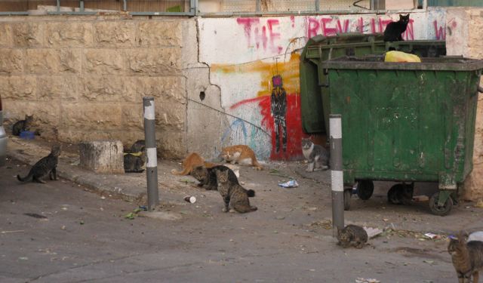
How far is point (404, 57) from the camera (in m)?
15.045
